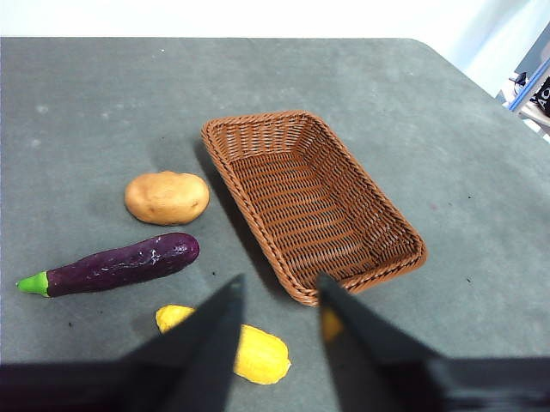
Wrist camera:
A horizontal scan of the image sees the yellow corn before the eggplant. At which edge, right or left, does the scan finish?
Left
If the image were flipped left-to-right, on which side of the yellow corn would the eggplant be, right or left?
Right
